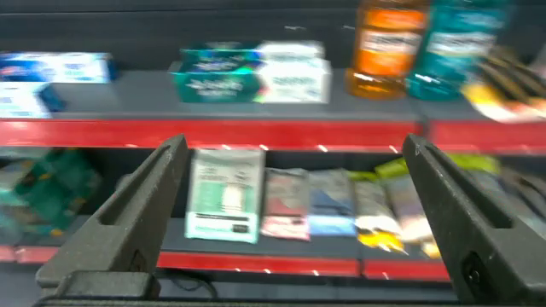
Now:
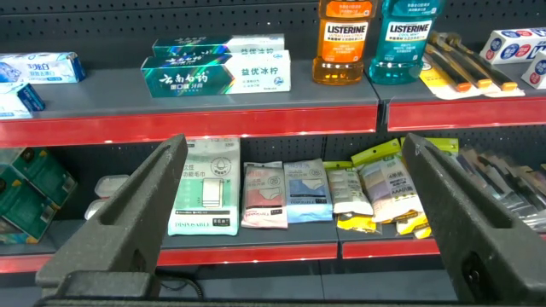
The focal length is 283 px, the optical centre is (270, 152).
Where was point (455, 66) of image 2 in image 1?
[508, 83]
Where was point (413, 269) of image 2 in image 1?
[437, 291]
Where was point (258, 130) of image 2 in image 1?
[286, 142]
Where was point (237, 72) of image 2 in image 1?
[269, 80]
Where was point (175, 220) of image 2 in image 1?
[194, 223]
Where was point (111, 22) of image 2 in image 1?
[144, 23]
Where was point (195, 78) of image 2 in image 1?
[224, 85]
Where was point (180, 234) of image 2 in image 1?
[199, 237]
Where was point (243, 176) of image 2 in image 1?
[265, 182]
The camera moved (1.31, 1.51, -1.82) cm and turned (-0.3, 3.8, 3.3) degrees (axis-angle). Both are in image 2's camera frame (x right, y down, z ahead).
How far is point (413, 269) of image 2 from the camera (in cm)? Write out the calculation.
Same point in image 1: (437, 291)
Lens distortion: small
Corrected for the turn = (437, 291) rotated by (0.3, -3.8, -3.3) degrees = (420, 275)
Disparity in x = 420 - 413 = 7 px, too small to triangulate
Estimated depth ~ 97.8 cm
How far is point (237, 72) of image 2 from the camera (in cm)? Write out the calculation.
Same point in image 1: (269, 80)
Lens distortion: small
Corrected for the turn = (269, 80) rotated by (0.3, -3.8, -3.3) degrees = (246, 79)
Disparity in x = 246 - 237 = 9 px, too small to triangulate
Estimated depth ~ 39.3 cm
